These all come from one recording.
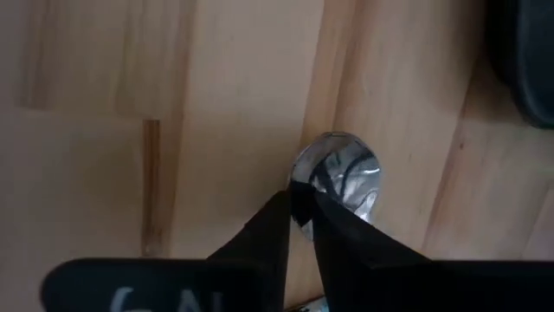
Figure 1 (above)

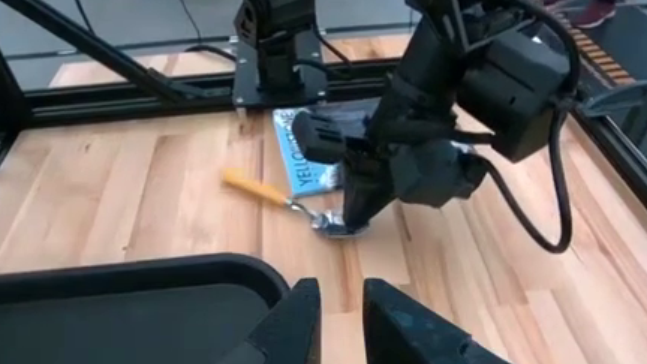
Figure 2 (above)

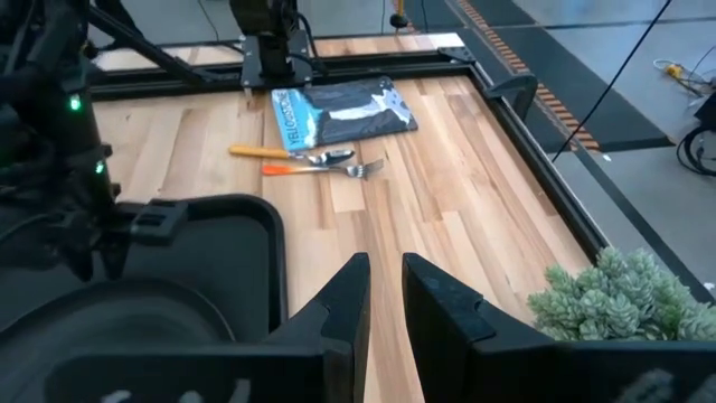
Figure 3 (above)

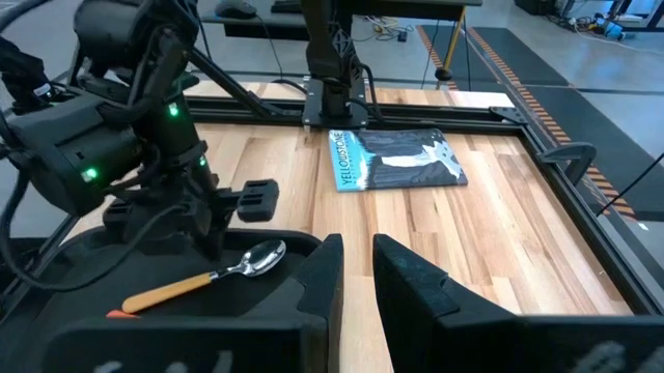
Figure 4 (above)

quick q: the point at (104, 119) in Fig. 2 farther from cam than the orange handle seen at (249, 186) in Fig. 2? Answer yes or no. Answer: yes
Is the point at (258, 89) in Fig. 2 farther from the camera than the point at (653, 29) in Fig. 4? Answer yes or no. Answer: no
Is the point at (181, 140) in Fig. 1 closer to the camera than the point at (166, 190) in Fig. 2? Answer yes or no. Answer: yes
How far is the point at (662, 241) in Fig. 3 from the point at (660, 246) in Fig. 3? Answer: 3.9cm
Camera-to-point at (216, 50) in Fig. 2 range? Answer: 78.1cm
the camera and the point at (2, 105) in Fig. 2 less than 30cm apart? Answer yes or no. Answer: no
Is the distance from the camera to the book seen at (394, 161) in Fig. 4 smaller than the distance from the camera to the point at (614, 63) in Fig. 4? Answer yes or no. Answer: yes
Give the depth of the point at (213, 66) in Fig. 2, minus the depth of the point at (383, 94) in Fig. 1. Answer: 63.4cm
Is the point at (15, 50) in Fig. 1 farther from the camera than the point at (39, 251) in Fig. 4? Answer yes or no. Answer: no
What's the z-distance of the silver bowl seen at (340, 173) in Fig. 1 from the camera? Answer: 10.3cm
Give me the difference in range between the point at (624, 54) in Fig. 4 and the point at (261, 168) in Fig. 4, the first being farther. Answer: 299.1cm
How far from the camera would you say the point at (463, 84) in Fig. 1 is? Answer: 13.4cm
